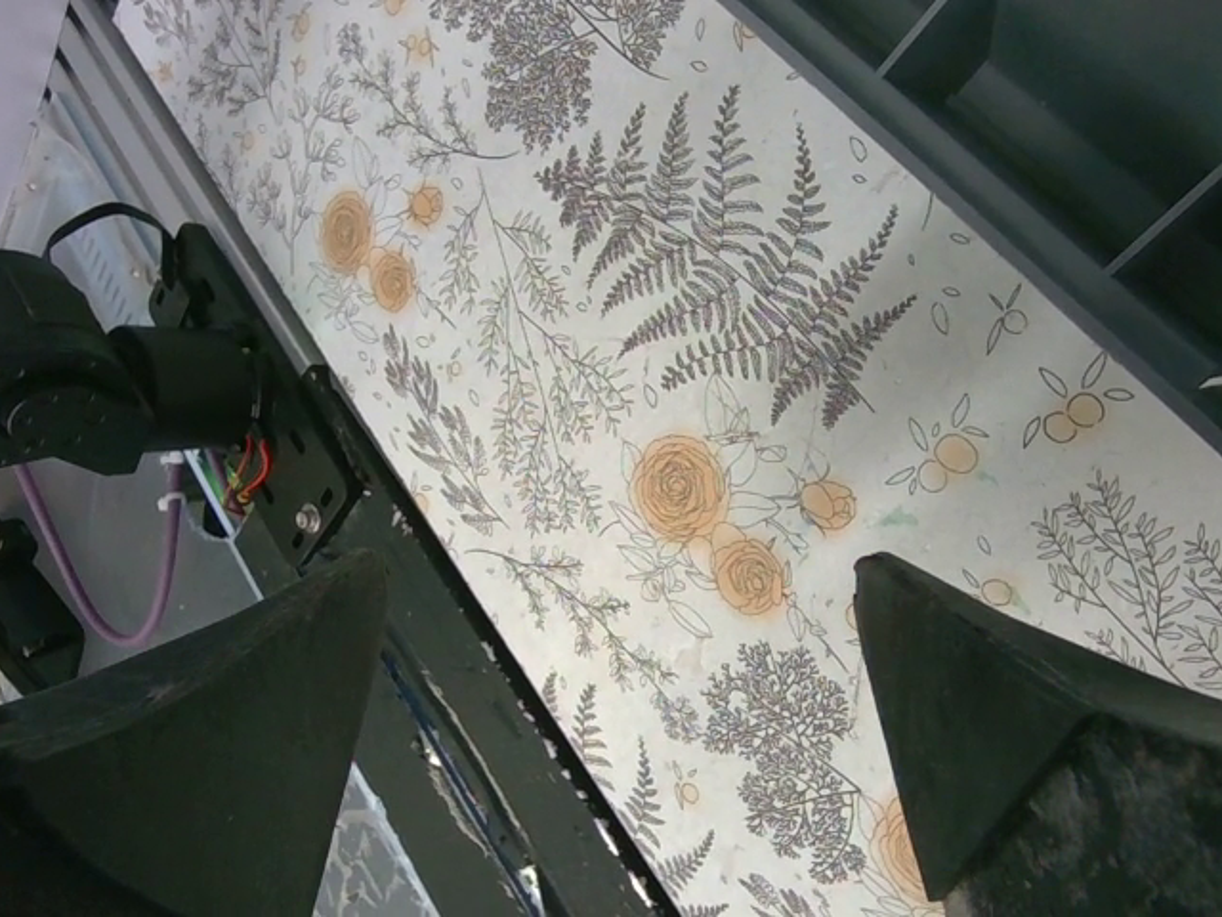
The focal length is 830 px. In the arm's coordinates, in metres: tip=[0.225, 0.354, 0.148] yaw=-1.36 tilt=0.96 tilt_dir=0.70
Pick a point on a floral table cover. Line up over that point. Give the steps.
Floral table cover: at (709, 373)
Where the gripper would land: (871, 497)
Error right in the picture ≈ -0.058 m
Error up in the picture ≈ 0.042 m
Picture right, in the arm's axes = (cos(yaw), sin(yaw)) = (cos(-1.36), sin(-1.36)) = (0.209, -0.978)
Picture up, in the arm's axes = (-sin(yaw), cos(yaw)) = (0.978, 0.209)
Move = error right * picture right + error up * picture up = -0.058 * (0.209, -0.978) + 0.042 * (0.978, 0.209) = (0.029, 0.066) m
Goal = tip + move = (0.225, 0.354) + (0.029, 0.066) = (0.254, 0.420) m
Length of the move = sqrt(0.029^2 + 0.066^2) = 0.072 m
Lined up to begin with (within 0.02 m)? 0.072 >= 0.02, so no
